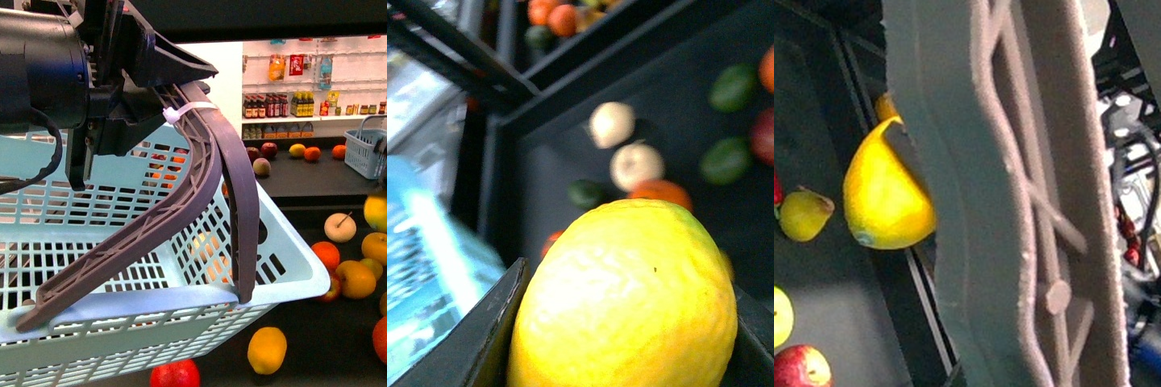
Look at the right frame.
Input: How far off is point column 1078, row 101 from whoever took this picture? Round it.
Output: 6 centimeters.
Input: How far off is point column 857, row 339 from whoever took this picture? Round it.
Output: 89 centimeters.
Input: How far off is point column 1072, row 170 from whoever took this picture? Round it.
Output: 6 centimeters.
